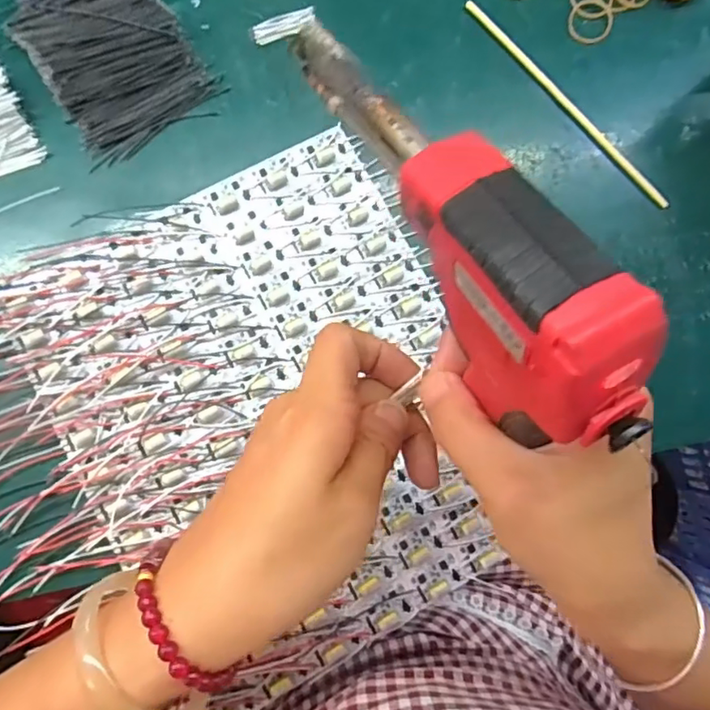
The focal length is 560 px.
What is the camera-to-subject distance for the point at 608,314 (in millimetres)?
131

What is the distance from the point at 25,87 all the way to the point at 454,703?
1.386 ft

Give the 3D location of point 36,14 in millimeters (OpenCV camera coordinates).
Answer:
(-203, -217, 356)

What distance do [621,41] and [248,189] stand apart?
0.276 m

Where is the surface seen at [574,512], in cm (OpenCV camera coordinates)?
(7.4, 5.3, 19.2)

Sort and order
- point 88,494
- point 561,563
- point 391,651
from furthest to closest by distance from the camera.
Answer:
point 391,651 → point 88,494 → point 561,563

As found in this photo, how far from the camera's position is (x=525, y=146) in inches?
14.98

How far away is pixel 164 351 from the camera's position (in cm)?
34.4

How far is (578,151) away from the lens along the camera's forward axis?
1.246 feet

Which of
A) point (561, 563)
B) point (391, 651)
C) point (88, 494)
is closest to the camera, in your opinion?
point (561, 563)

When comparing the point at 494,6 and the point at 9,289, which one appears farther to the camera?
the point at 494,6

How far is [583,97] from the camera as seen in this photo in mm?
387

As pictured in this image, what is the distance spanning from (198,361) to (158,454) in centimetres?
6.0

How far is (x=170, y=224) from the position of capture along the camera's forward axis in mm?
356

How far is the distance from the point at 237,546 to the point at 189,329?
19.2cm

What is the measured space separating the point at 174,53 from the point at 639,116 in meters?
0.314

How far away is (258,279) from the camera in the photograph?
1.164 feet

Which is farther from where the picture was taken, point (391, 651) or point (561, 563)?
point (391, 651)

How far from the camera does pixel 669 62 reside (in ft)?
1.305

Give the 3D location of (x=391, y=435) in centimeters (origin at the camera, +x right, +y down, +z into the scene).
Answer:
(1.5, 3.2, 22.4)

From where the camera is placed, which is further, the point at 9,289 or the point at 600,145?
the point at 600,145

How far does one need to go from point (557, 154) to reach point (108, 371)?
1.054ft

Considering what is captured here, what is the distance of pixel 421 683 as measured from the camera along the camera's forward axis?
0.935ft
